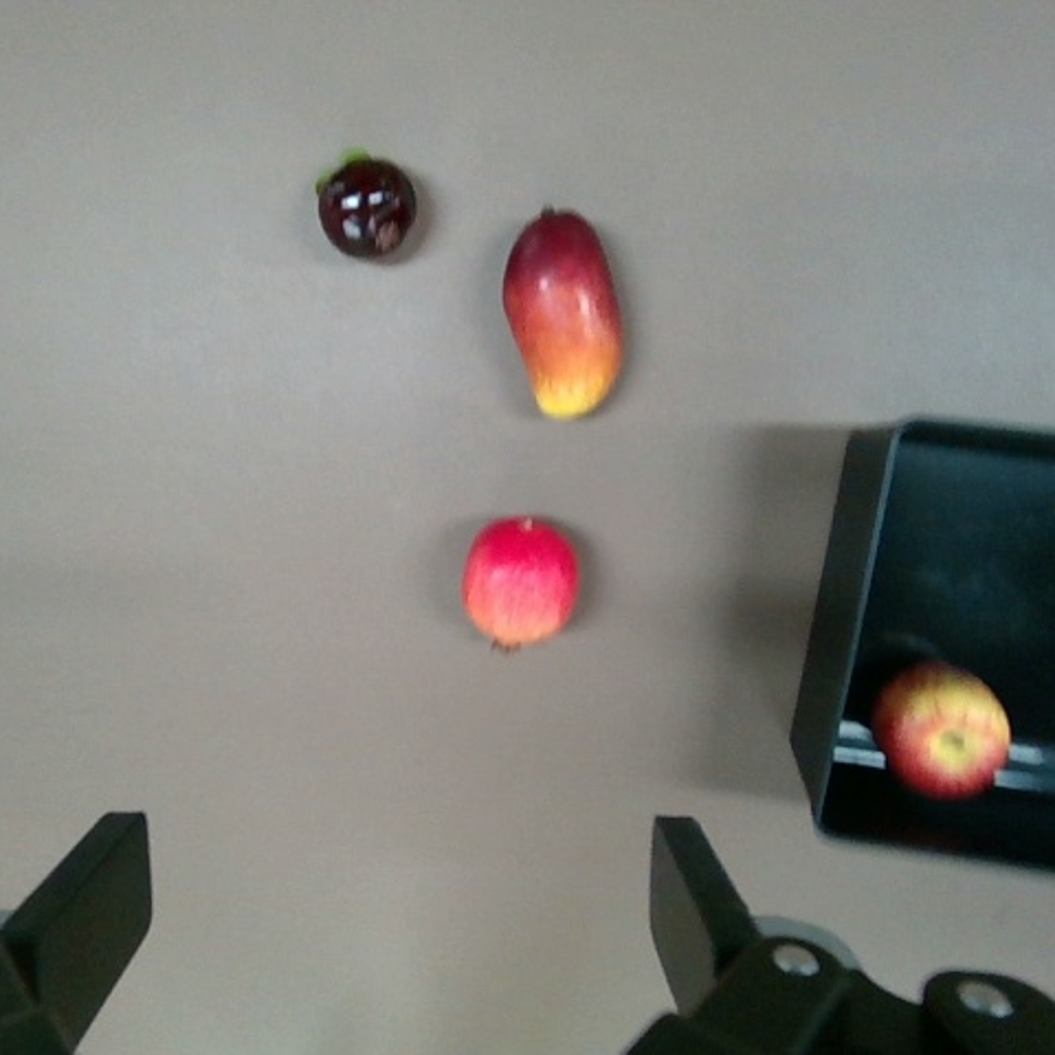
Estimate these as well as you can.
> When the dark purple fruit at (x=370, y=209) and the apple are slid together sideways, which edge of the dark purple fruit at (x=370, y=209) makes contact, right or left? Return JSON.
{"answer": "right"}
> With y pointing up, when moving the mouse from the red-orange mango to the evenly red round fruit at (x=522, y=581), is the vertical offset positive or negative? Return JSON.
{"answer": "negative"}
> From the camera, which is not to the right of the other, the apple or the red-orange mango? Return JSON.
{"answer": "the red-orange mango"}
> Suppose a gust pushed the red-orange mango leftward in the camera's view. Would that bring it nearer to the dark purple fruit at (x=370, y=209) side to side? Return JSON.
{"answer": "yes"}
